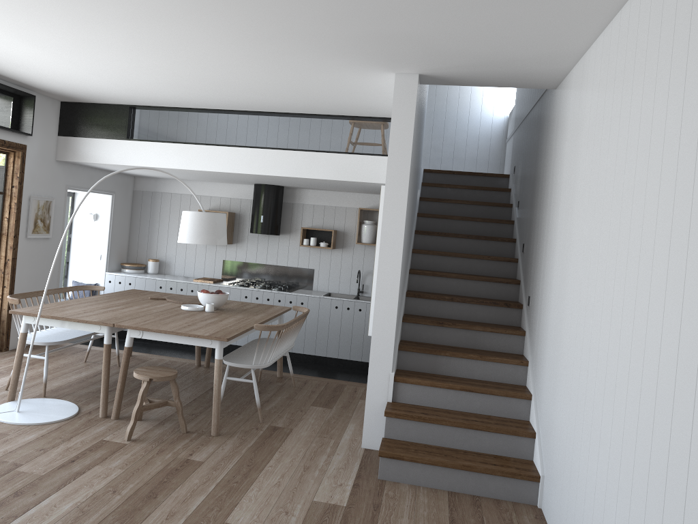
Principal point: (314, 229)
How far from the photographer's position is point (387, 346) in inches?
179

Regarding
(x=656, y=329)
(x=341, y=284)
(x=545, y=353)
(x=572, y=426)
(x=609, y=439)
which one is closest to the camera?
(x=656, y=329)

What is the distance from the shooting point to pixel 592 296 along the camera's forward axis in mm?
3053

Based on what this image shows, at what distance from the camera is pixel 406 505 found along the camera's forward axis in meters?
3.65

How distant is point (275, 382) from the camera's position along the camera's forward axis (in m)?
6.23

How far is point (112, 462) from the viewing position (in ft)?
12.8

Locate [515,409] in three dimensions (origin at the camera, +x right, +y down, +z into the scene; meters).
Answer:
(1.47, 1.31, 4.37)

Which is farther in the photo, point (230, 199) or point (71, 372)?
point (230, 199)

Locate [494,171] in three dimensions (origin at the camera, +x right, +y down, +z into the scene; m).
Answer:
(2.37, -0.76, 7.94)

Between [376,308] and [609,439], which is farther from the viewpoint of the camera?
[376,308]

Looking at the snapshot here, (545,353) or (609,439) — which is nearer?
(609,439)

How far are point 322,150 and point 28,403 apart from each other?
3690mm

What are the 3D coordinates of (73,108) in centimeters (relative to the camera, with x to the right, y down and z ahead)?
(-283, -142, 705)

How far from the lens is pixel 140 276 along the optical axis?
8.30 metres

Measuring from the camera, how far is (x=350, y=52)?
4135mm

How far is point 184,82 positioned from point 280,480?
353 centimetres

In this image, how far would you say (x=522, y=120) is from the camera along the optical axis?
642 centimetres

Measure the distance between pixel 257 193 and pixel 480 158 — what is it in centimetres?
302

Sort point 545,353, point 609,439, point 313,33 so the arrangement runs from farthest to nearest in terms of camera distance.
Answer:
point 545,353 → point 313,33 → point 609,439

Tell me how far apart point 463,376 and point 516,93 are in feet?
13.2

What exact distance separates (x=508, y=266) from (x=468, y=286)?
497 millimetres

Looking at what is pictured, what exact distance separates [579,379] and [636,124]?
136 cm

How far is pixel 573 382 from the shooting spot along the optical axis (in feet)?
10.7
